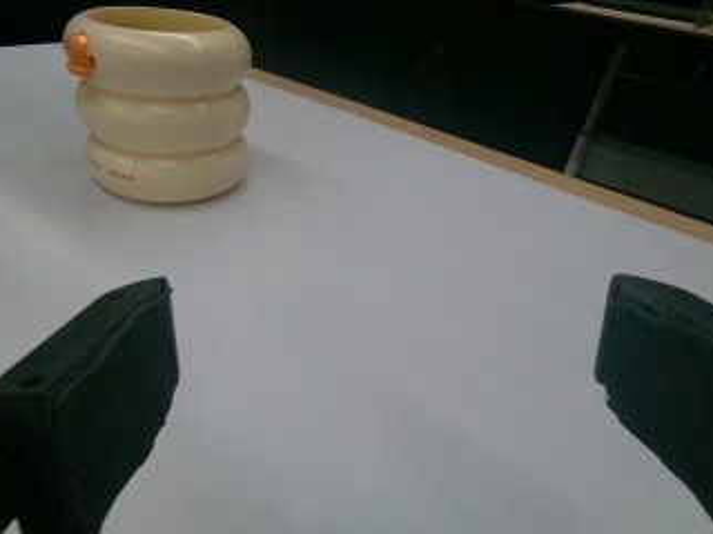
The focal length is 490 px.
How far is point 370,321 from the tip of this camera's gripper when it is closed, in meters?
0.127

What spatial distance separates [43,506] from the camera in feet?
0.196

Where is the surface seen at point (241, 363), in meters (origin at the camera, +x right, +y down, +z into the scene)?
(-0.049, 0.041, 0.203)

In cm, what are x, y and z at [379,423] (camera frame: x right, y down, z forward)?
(0.9, 6.1, 18.9)

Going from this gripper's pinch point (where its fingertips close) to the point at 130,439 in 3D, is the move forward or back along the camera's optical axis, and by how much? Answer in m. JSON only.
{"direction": "back", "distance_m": 0.039}

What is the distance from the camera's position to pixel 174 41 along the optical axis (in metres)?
0.250

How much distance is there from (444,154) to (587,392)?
280 mm

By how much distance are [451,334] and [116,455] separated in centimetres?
18.8

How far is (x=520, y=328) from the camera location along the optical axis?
251 millimetres

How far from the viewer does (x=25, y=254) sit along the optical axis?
24.1 centimetres

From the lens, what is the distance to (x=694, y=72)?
4.685 ft

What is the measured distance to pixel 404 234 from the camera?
0.313 metres

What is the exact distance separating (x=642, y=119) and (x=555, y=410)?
1643 millimetres

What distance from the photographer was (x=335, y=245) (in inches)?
11.46

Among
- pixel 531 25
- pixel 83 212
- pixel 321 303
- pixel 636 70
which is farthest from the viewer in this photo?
pixel 636 70

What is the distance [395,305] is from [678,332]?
0.183 meters

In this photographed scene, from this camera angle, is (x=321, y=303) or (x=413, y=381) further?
(x=321, y=303)

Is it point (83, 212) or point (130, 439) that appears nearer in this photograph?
point (130, 439)

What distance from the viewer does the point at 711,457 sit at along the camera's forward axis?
65 millimetres

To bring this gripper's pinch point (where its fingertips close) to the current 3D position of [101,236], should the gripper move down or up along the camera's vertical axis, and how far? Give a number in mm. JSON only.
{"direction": "up", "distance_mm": 23}

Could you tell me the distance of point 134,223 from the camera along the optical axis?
0.279 m

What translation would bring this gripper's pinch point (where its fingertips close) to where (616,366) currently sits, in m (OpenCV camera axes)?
(0.038, 0.011, -0.029)

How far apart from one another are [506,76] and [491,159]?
4.022 feet

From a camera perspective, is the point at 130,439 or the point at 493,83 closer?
the point at 130,439

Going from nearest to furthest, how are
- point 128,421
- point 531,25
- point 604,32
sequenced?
point 128,421
point 604,32
point 531,25

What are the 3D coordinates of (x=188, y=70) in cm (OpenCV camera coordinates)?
(-9.0, -10.6, 25.6)
